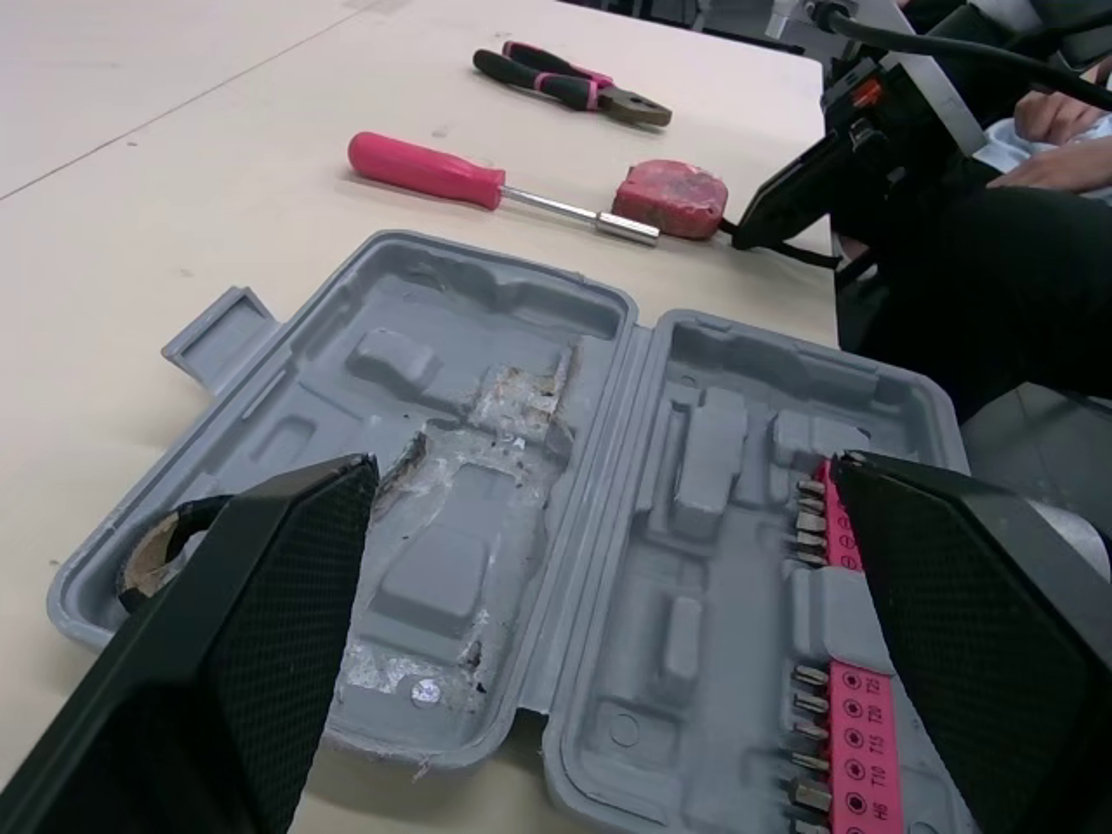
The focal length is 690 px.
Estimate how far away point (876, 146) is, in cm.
30.4
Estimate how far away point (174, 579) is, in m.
0.064
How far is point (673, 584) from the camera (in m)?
0.204
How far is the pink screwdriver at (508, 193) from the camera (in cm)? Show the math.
Actual size ~ 17.2 cm
Opposite edges: (348, 149), (658, 235)
Size in the image = sqrt((658 - 348)**2 + (235 - 149)**2) = 322 px
Distance = focal length * actual size / size in the image = 690 * 17.2 / 322 = 36.9 cm
